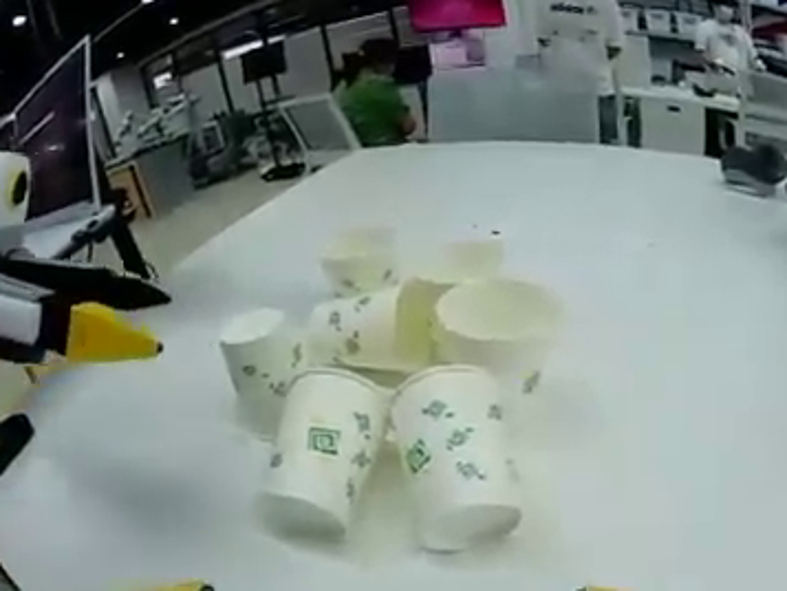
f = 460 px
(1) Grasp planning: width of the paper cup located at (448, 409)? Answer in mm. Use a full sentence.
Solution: The true width of the paper cup located at (448, 409) is 54 mm.
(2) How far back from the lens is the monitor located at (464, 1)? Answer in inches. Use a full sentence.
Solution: From the viewpoint of this photo, the monitor located at (464, 1) is 84.9 in away.
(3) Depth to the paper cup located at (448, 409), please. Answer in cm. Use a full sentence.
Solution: The distance between the lens and the paper cup located at (448, 409) is 24.2 cm.
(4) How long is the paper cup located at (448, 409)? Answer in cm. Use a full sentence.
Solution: Based on the photo, the length of the paper cup located at (448, 409) is estimated at 9.8 cm.
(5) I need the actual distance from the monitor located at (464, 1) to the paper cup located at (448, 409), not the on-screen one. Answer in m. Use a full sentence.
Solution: As the crow flies, the monitor located at (464, 1) to the paper cup located at (448, 409) is 2.961 m.
